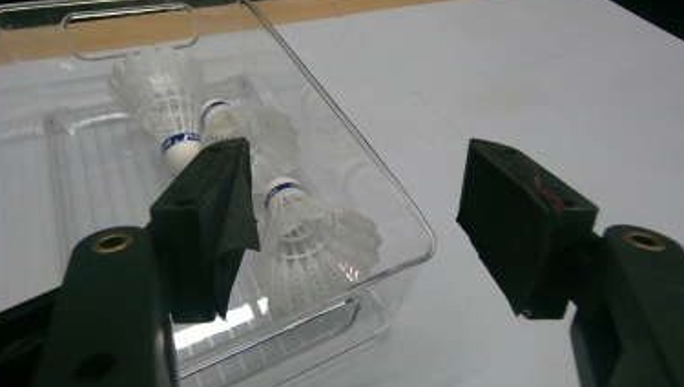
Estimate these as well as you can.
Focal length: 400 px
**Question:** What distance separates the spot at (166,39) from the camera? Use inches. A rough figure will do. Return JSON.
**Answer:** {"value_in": 15}

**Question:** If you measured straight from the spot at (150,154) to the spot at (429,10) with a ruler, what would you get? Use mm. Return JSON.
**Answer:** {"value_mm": 374}

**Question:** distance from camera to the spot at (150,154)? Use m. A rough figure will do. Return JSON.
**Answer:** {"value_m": 0.28}

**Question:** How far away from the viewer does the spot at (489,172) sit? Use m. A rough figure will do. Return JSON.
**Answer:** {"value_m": 0.10}

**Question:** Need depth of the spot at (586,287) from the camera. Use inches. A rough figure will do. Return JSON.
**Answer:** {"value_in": 3}

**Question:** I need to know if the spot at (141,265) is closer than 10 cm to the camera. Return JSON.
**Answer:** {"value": true}

